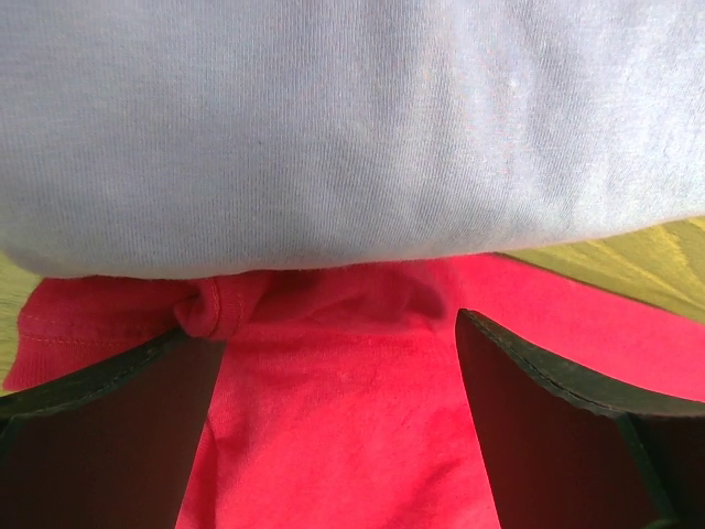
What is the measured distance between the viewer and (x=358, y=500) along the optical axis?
0.199 m

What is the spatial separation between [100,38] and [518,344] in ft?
0.352

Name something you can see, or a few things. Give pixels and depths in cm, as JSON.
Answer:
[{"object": "folded lavender t-shirt", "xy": [354, 132], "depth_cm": 9.0}, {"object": "crimson cloth", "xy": [342, 430], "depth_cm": 18.8}]

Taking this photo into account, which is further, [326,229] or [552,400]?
[326,229]

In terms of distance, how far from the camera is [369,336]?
0.180 meters

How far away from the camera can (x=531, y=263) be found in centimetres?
20.4

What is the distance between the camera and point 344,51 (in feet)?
0.277

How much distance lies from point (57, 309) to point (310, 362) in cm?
8.9

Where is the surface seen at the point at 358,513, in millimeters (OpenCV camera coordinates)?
(1, 114, 202)

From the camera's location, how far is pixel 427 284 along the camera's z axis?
0.176 metres

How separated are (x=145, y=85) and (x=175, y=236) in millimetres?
30

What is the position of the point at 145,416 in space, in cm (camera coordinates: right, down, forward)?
(-4.7, 3.2, 9.5)

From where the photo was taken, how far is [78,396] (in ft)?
0.253

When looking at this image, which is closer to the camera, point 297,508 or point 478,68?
point 478,68

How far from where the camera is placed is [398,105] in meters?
0.090

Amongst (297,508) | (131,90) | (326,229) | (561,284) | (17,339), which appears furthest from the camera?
(561,284)

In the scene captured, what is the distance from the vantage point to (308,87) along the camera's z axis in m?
0.085
